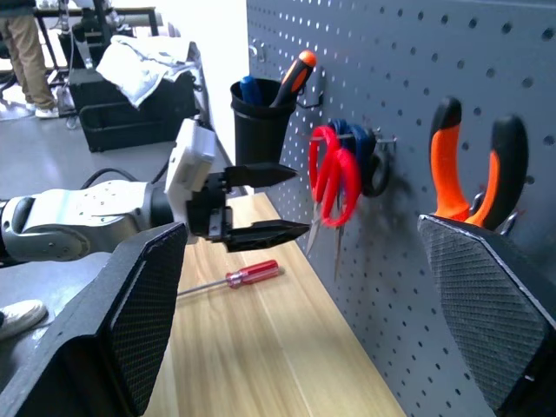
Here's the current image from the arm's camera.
| measured depth of the red-handled screwdriver near (x=231, y=278) | 521 mm. |
| depth to the spot at (x=469, y=84) | 219 mm. |
| the spot at (x=529, y=310) z distance from camera | 61 mm. |
| line length the red-handled screwdriver near (x=231, y=278) to the spot at (x=529, y=310) | 482 mm. |
| the spot at (x=350, y=334) or the spot at (x=92, y=246) in front | The spot at (x=92, y=246). |
| depth of the spot at (x=354, y=76) | 333 mm. |
| closer one (the spot at (x=545, y=288), the spot at (x=13, y=213)) | The spot at (x=545, y=288). |
